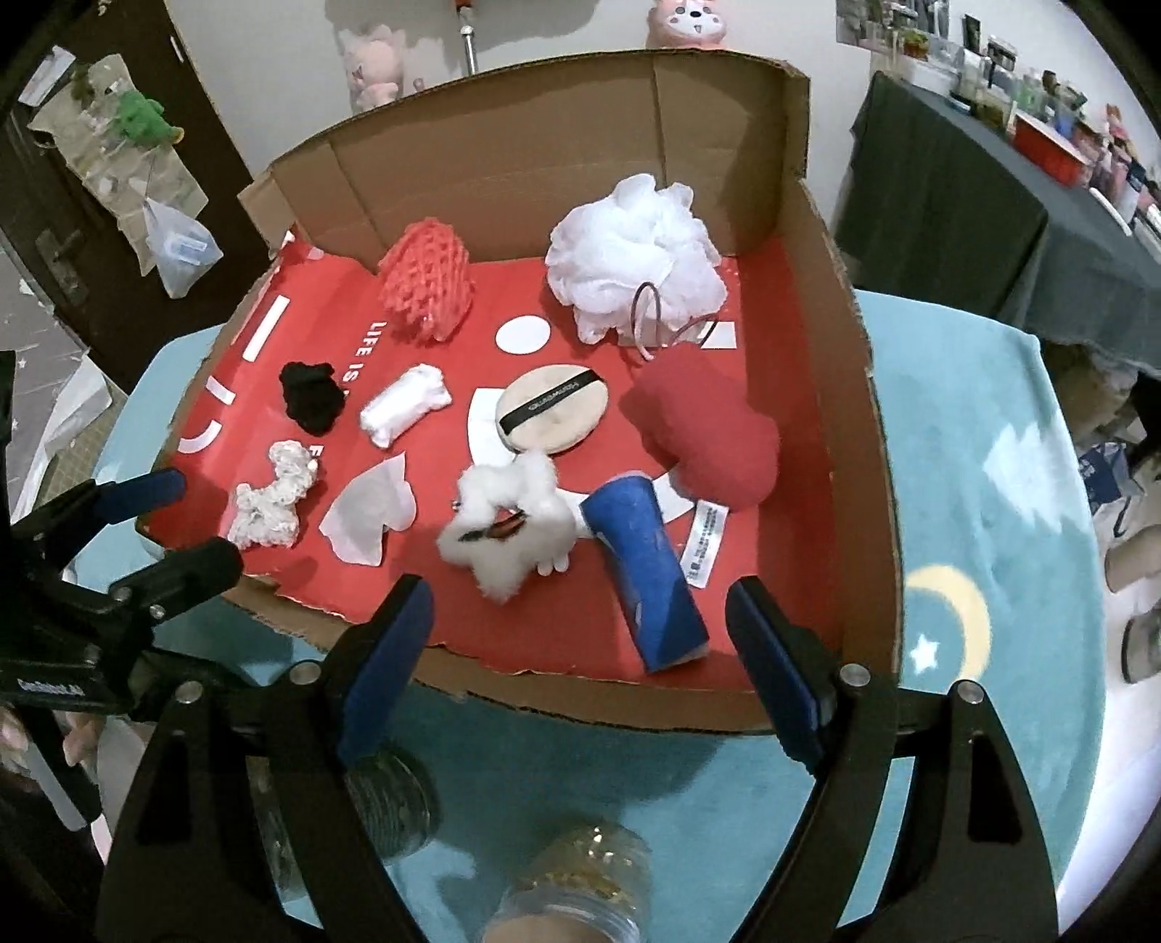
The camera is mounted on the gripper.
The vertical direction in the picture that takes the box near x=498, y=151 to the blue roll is down.
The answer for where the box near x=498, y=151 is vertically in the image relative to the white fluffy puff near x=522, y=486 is up.
